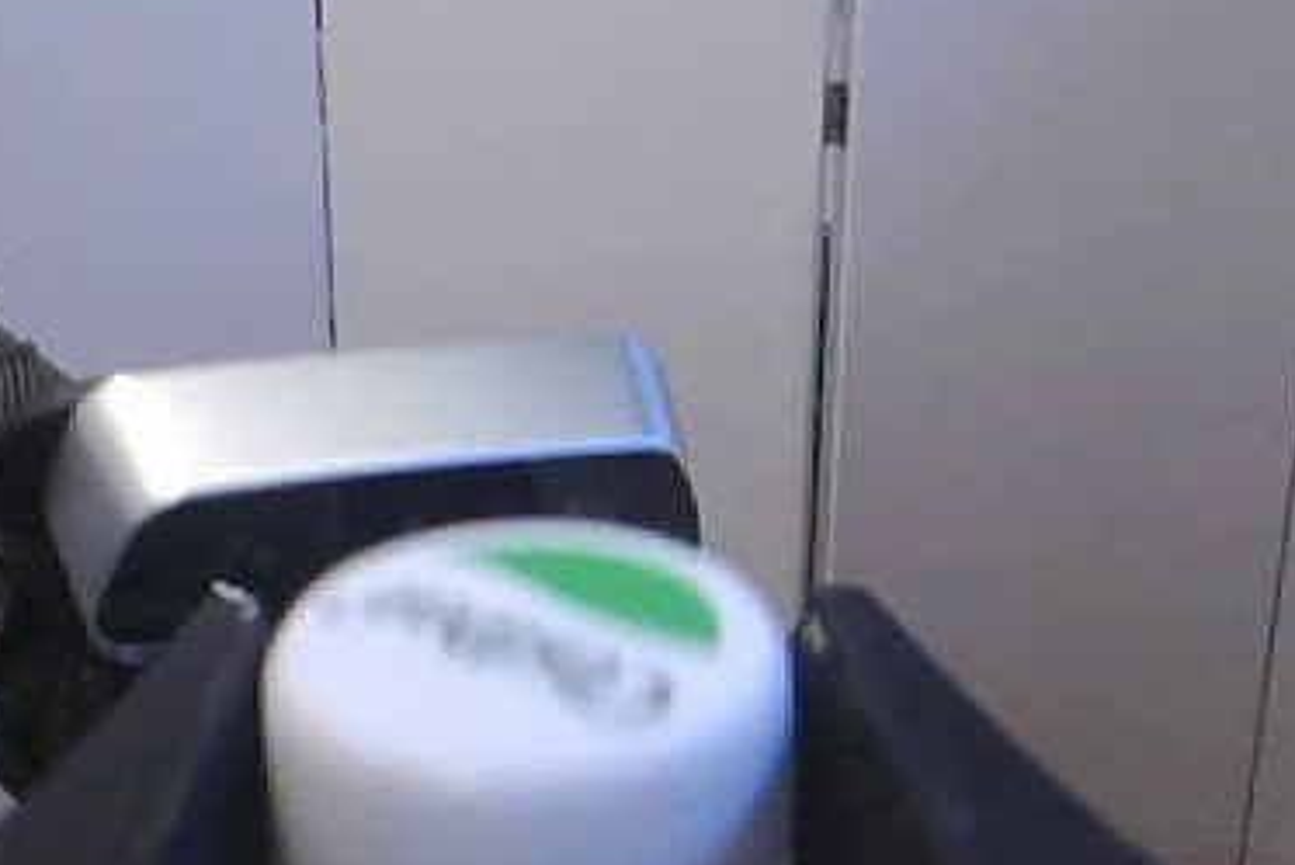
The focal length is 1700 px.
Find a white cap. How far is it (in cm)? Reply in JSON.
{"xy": [525, 720], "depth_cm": 9.9}
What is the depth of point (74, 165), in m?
1.39
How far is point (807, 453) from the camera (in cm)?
143.8
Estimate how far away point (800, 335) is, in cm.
140.2
